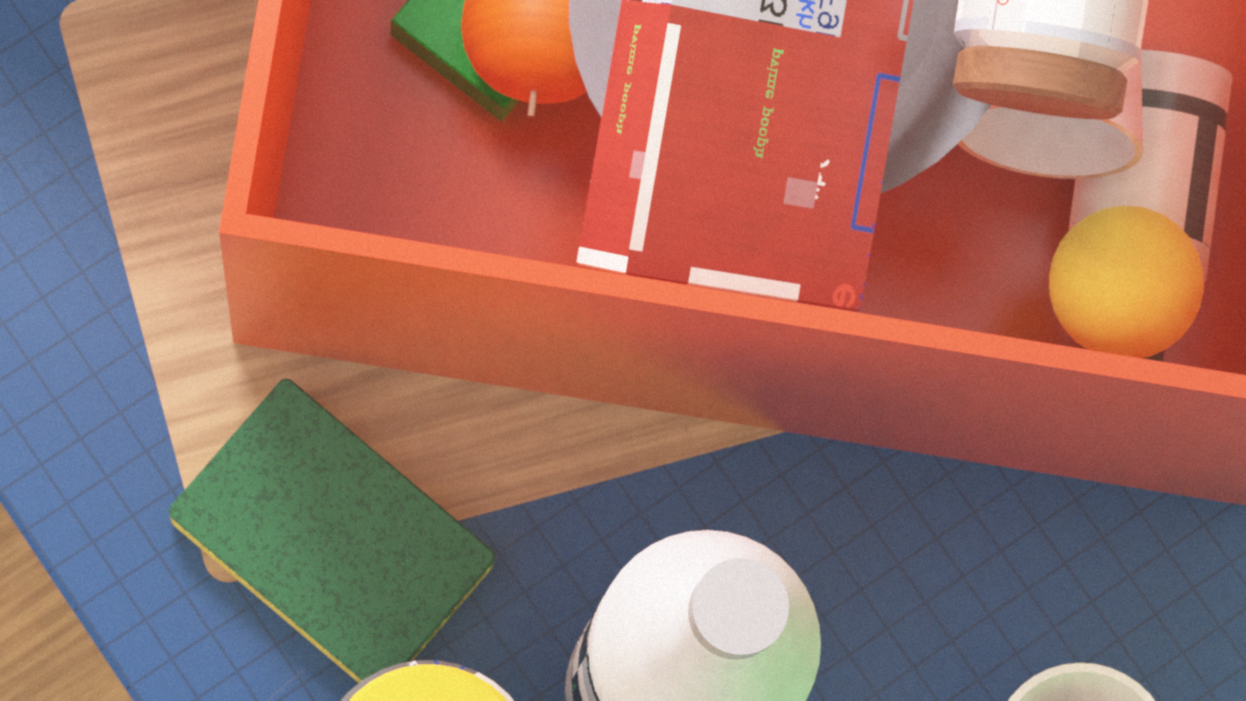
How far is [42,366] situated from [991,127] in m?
0.37

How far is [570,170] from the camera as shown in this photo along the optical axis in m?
1.66

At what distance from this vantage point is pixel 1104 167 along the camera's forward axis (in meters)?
1.62

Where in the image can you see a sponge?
(331, 535)

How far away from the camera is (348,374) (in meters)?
1.64

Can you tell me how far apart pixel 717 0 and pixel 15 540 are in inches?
37.41

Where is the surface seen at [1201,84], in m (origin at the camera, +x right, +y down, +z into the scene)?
(0.219, -0.101, 1.627)

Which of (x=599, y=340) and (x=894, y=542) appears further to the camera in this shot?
(x=894, y=542)

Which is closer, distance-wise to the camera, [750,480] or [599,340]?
[599,340]

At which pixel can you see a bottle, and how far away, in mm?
(699, 627), 1332 mm

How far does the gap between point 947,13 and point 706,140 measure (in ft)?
0.45

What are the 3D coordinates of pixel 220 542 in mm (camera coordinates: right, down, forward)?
(-150, 71, 1601)

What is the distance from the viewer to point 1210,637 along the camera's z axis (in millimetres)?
1648

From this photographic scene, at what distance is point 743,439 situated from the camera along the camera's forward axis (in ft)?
5.41

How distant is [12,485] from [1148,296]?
17.00 inches

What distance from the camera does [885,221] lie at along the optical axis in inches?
65.45

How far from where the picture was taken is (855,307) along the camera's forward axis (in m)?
1.51

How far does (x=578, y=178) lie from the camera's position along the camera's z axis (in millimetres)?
1657
